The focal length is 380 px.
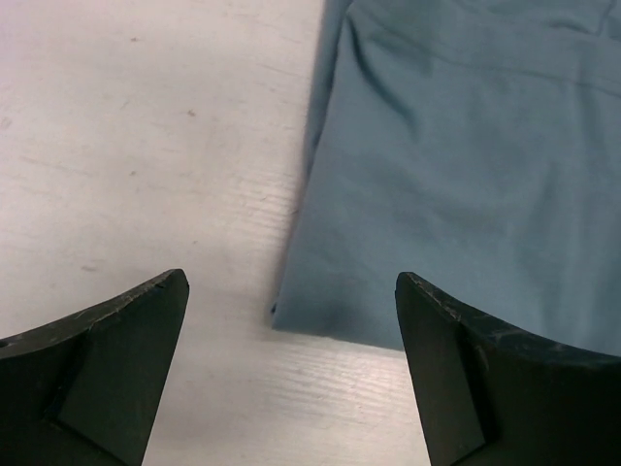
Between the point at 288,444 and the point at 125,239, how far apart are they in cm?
13.8

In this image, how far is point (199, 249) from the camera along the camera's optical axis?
0.198 m

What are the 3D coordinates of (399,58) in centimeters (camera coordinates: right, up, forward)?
(5.3, 9.8, 20.9)

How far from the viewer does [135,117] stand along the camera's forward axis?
195 millimetres

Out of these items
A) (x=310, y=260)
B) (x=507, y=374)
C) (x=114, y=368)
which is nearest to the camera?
(x=507, y=374)

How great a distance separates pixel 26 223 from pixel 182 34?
125mm

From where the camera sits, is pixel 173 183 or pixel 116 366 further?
pixel 173 183

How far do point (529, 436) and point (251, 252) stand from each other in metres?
0.155

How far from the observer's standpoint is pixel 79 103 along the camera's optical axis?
0.191 metres

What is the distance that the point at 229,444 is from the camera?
0.650ft

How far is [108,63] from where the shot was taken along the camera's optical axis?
0.193m

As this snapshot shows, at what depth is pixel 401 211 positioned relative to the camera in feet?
0.663

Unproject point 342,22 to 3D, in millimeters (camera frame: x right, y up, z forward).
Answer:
(22, 119, 211)

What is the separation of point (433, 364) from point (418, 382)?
0.018 m

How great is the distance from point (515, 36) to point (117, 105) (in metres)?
0.225

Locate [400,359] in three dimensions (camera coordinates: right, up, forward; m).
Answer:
(0.055, -0.069, 0.214)

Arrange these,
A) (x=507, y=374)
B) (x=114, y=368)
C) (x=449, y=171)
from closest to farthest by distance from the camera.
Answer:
(x=507, y=374), (x=114, y=368), (x=449, y=171)

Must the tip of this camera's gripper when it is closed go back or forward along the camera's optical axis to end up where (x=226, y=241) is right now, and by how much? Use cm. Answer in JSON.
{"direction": "forward", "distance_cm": 5.1}

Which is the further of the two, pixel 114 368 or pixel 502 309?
pixel 502 309

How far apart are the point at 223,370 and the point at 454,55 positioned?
0.705 ft

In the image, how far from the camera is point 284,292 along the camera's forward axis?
0.613 feet

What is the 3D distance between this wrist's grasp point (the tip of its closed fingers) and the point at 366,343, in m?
0.068

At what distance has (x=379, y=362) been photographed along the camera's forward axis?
212mm

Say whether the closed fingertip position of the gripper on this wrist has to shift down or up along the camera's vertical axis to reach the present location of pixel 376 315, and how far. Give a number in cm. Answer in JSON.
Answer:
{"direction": "down", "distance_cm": 2.3}

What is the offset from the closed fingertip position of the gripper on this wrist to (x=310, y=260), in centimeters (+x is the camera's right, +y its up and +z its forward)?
(0.9, 0.5, 4.0)

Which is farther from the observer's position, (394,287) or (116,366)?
(394,287)

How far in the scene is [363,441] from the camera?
0.210m
